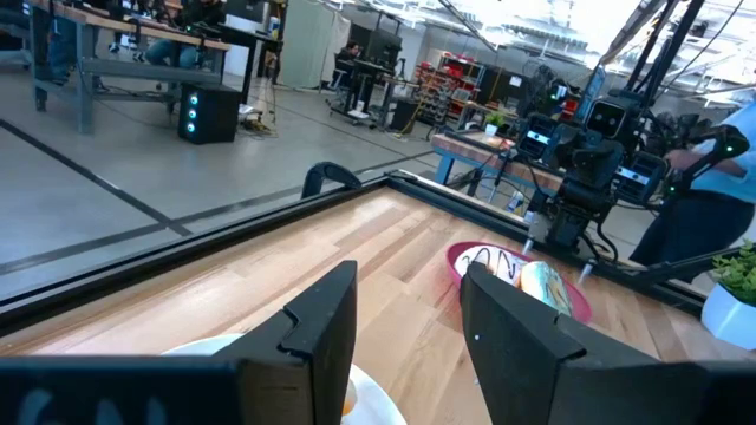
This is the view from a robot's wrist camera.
Measure how far the white plate near x=371, y=407 is from the gripper's fingertips. 20.7 centimeters
